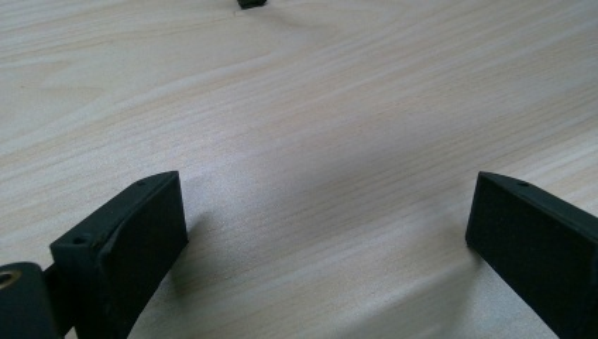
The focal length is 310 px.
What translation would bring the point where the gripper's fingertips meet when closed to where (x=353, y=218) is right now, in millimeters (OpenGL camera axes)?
(13, -13, -14)

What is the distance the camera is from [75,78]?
16.3cm

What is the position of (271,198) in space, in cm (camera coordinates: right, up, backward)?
(-1.2, -1.2, -13.2)

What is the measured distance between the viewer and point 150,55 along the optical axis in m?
0.17

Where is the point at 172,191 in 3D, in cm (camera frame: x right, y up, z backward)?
(-3.6, -0.6, -8.7)

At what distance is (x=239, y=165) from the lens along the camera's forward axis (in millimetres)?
139

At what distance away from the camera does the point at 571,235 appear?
0.07 m

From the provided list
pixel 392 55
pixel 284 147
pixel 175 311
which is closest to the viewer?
pixel 175 311

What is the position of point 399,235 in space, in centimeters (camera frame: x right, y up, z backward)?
(4.1, -2.7, -12.4)

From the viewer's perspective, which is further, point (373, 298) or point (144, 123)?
point (144, 123)

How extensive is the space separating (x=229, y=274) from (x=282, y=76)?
10.3cm

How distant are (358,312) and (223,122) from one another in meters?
0.10

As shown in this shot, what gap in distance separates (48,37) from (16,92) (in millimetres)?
42

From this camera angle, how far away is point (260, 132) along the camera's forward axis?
0.483 ft

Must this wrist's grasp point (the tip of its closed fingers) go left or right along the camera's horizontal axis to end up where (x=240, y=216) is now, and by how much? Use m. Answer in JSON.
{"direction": "left", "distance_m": 0.034}

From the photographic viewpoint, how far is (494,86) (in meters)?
0.16

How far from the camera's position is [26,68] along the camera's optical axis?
0.545ft

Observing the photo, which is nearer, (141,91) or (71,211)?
(71,211)

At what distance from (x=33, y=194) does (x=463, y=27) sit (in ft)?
0.79

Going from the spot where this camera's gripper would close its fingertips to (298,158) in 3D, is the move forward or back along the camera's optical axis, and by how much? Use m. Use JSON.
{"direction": "forward", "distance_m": 0.027}

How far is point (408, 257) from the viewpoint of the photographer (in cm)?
12.0

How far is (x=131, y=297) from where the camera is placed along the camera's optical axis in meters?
0.07

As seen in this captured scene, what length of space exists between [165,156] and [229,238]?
0.05m

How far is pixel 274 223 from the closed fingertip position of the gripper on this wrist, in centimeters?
2.8

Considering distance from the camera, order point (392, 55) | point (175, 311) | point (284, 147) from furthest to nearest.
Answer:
point (392, 55), point (284, 147), point (175, 311)

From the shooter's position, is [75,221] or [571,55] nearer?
[75,221]

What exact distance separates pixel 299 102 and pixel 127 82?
0.09 meters
